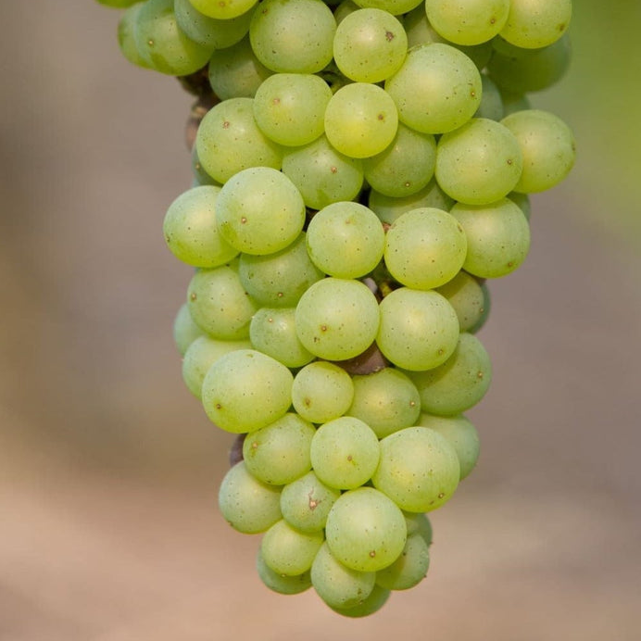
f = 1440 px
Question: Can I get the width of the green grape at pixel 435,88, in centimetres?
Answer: around 1.4 cm

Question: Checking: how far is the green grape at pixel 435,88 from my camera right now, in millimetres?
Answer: around 221 mm

